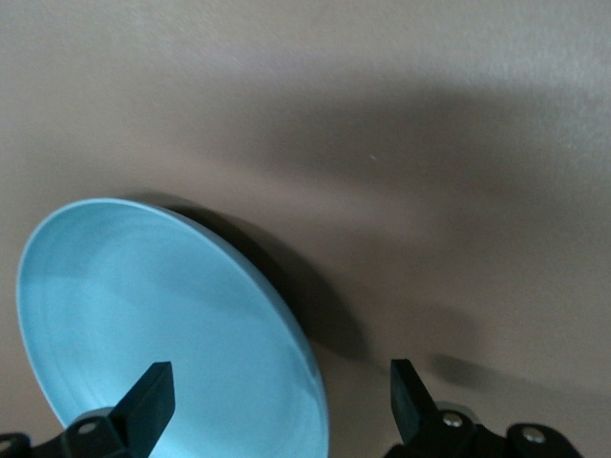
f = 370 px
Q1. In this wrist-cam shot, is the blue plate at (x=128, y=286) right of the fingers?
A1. no

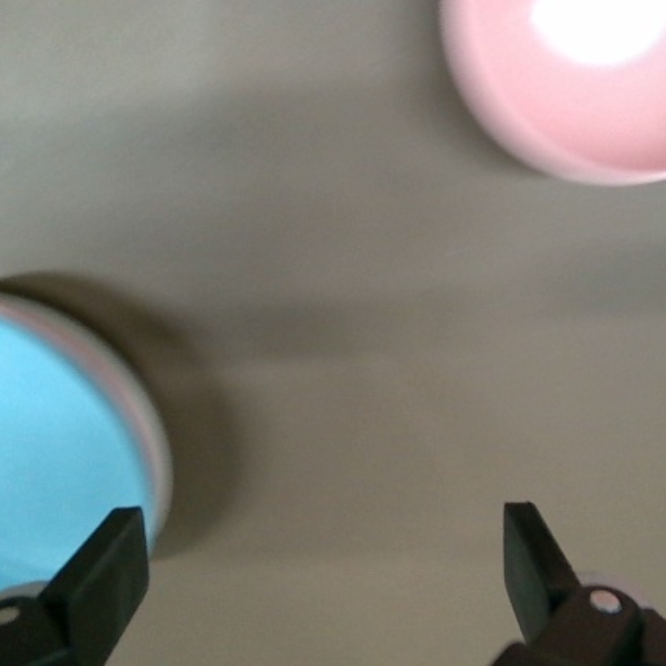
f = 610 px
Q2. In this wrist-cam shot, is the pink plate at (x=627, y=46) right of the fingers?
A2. yes

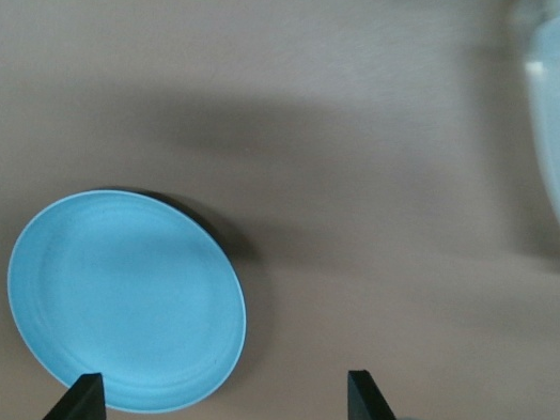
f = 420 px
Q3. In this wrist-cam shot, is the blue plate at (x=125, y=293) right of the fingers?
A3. no

